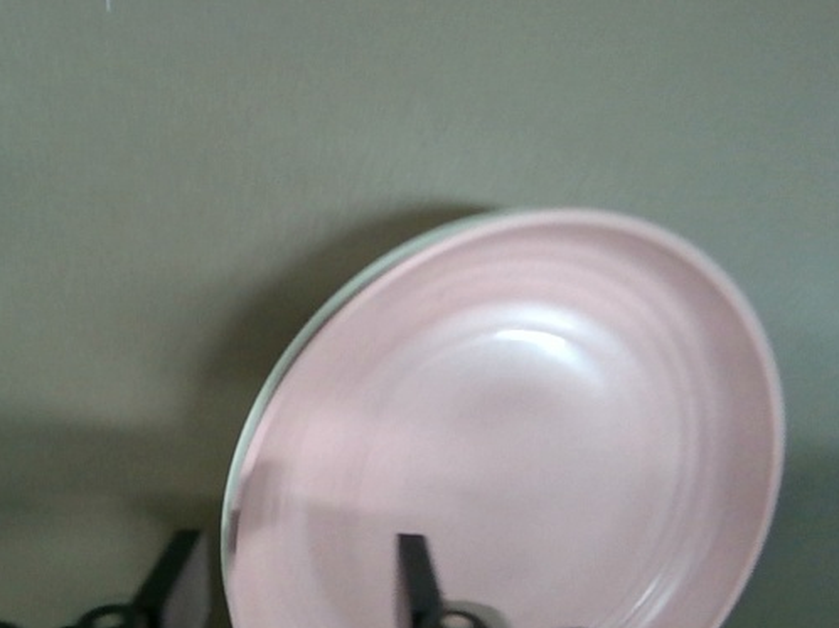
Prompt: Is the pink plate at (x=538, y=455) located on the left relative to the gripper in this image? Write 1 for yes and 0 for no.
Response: 0

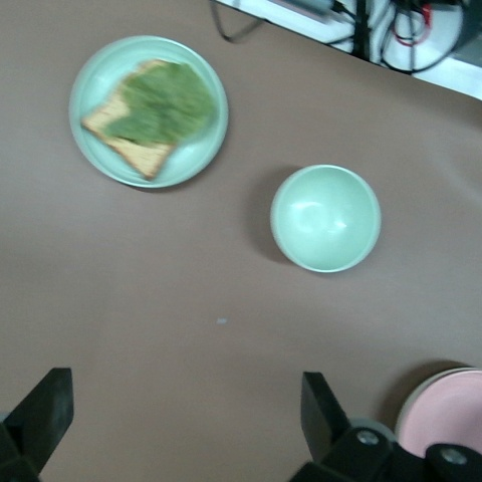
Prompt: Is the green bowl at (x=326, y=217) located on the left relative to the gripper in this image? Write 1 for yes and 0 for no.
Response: 0

